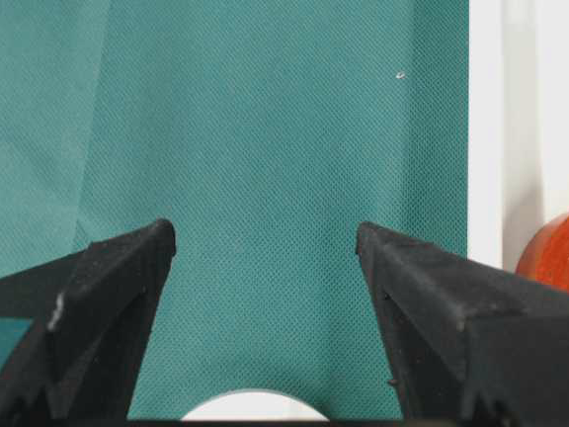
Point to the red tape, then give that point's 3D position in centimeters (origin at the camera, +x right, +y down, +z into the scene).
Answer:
(564, 250), at (9.7, 1.3, 22.4)

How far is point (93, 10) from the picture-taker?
0.847 feet

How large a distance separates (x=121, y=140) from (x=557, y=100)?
0.565 ft

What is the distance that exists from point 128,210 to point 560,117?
17.2 cm

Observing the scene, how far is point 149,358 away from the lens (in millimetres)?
229

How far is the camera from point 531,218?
245mm

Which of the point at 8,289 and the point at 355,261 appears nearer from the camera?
the point at 8,289

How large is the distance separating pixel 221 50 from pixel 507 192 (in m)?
0.124

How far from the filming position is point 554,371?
0.262ft

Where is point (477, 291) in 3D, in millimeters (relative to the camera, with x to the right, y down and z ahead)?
(31, 12, 103)

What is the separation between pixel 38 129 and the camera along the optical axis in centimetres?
24.7

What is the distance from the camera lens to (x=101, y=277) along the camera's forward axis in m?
0.106

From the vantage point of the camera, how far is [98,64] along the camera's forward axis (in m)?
0.253

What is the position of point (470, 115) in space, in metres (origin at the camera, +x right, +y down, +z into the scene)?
(0.061, -0.032, 0.211)

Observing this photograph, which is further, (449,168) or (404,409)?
(449,168)

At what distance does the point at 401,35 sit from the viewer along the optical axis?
0.260 metres
